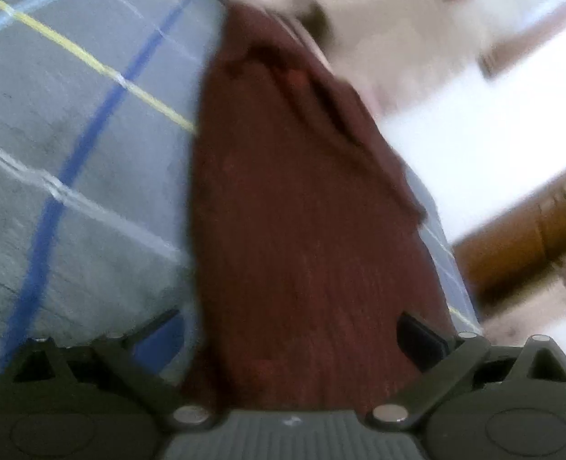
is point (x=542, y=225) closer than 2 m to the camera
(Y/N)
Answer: Y
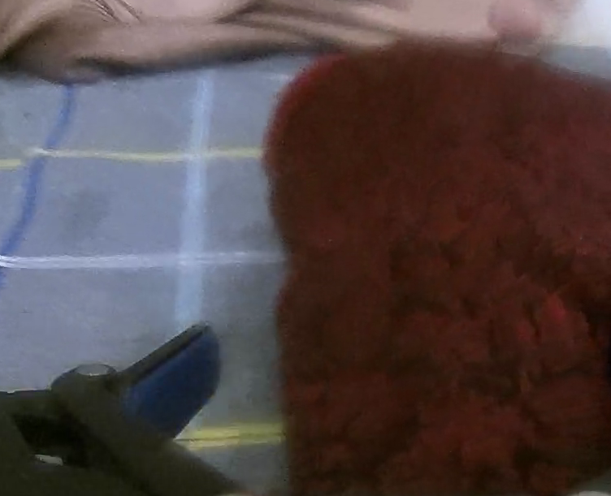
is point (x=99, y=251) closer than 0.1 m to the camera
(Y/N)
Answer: N
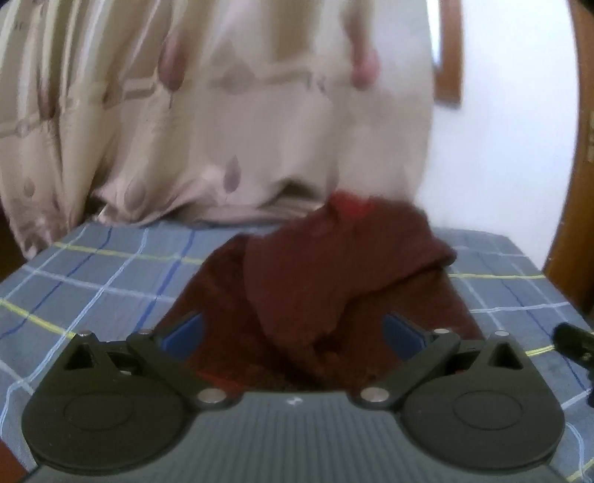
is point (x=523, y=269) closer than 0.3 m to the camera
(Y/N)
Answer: N
